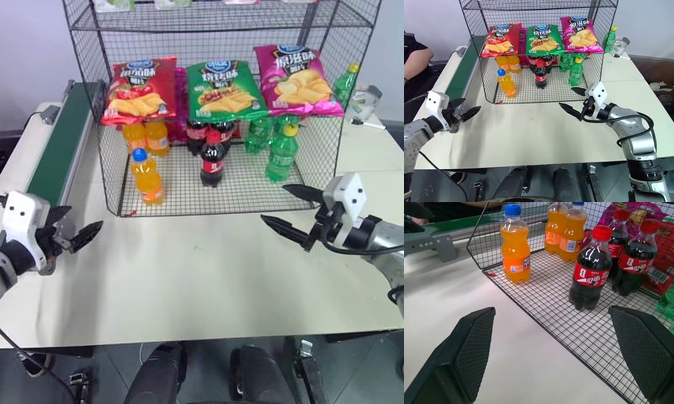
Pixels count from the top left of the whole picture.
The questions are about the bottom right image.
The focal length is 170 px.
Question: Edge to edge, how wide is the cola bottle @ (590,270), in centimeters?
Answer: 6.0

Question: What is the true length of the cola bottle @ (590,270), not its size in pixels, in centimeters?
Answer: 15.4

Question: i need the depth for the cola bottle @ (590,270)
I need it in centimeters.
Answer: 28.4

